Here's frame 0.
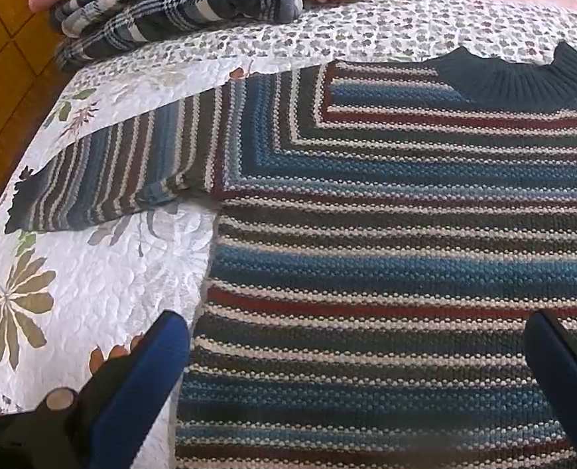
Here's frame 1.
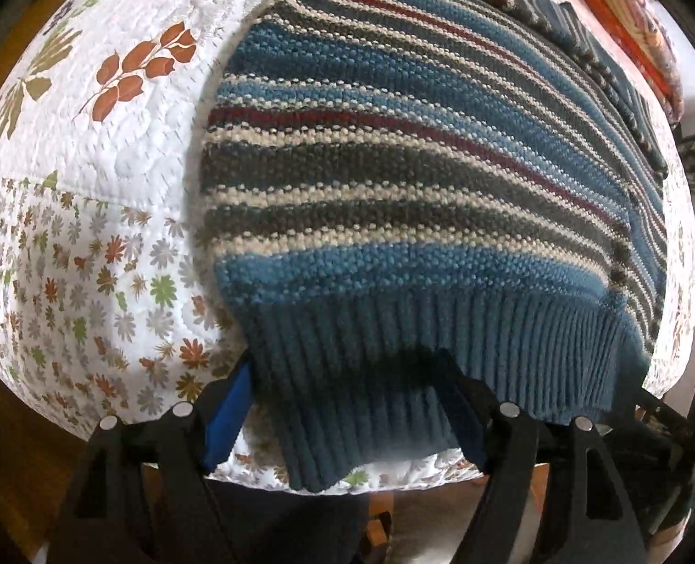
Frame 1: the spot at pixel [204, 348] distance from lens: 10.7 cm
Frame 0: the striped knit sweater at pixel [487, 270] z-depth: 26.7 cm
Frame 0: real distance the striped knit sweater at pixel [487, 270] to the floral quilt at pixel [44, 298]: 42.3 cm
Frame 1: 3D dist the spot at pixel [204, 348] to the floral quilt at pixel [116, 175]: 9.7 cm
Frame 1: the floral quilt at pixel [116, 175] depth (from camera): 9.6 cm
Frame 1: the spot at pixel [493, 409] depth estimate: 7.0 cm
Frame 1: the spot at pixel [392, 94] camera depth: 10.4 cm
